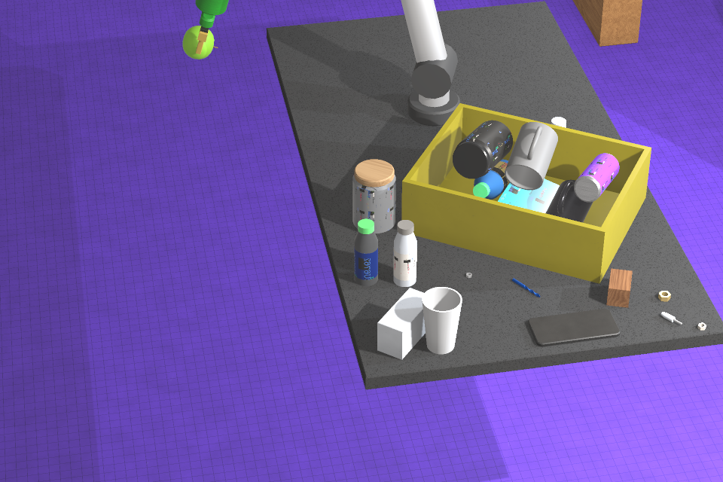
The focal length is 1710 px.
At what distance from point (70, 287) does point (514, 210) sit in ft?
4.92

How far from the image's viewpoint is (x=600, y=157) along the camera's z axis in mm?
3294

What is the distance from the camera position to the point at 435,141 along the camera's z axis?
3.35 meters

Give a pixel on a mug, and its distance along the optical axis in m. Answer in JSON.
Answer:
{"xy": [531, 156], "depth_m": 3.267}

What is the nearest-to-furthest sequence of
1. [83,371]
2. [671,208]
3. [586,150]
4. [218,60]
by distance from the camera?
[586,150]
[83,371]
[671,208]
[218,60]

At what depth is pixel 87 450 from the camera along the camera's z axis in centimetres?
380.4

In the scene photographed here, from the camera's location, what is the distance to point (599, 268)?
316.6 centimetres

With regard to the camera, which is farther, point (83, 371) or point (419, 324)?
point (83, 371)

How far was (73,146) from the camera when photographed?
4.77m

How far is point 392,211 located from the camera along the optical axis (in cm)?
329.5

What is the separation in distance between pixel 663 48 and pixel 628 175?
1902 mm

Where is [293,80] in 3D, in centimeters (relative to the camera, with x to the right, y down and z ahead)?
(-15.0, -35.1, 375.9)

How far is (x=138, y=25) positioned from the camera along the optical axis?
5306mm

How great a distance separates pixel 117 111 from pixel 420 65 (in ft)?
5.26

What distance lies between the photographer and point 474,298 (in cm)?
315.2

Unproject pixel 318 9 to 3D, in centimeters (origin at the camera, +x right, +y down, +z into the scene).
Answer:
(-13.6, -72.7, 538.1)

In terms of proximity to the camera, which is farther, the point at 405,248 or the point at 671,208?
the point at 671,208

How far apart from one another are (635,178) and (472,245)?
33.4cm
